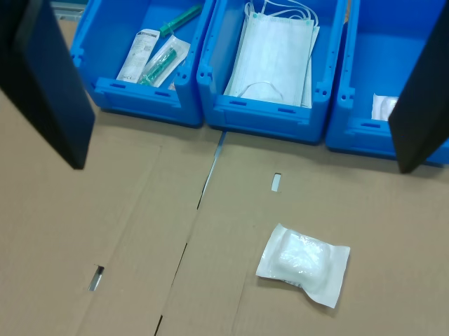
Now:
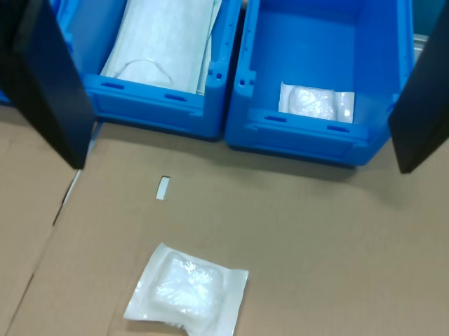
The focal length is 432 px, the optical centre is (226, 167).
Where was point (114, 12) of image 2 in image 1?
[233, 44]
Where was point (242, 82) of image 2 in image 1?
[343, 97]
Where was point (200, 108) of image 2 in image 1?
[307, 118]
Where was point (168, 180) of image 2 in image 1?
[279, 176]
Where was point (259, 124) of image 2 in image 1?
[357, 130]
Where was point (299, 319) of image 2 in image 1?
[394, 286]
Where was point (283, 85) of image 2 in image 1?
[375, 96]
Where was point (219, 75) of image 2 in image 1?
[324, 92]
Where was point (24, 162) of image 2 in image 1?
[172, 163]
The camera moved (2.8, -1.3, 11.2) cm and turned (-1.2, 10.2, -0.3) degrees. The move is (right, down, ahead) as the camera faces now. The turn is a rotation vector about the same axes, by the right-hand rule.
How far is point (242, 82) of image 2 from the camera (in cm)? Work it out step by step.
Same point in image 1: (343, 97)
Lens distortion: small
Corrected for the turn = (343, 97) rotated by (1.2, -10.2, 0.3) degrees = (264, 90)
Shift in x = 264 - 242 = 22 px
Pixels from centre = 264 - 226 = 38 px
Depth = (focal length * move right - pixels from centre * move ahead) / shift = (432 * 2.8 - 38 * 11.2) / 22 = (1209.6 - 425.6) / 22 = 784 / 22 = 35.6 cm
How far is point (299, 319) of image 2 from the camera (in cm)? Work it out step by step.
Same point in image 1: (394, 286)
Lens distortion: small
Corrected for the turn = (394, 286) rotated by (1.2, -10.2, 0.3) degrees = (309, 271)
Shift in y = 271 - 319 = -48 px
Pixels from centre = 271 - 167 = 104 px
Depth = (focal length * move down - pixels from centre * move ahead) / shift = (432 * (-1.3) - 104 * 11.2) / (-48) = (-561.6 - 1164.8) / (-48) = -1726.4 / (-48) = 36.0 cm
